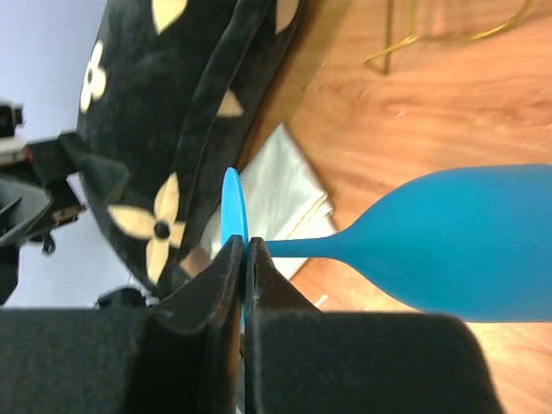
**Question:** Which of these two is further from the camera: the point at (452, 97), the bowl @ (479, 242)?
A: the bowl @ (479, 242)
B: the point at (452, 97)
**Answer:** B

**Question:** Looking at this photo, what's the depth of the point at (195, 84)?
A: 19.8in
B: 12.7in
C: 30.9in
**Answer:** A

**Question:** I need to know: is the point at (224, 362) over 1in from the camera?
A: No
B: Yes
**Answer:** B

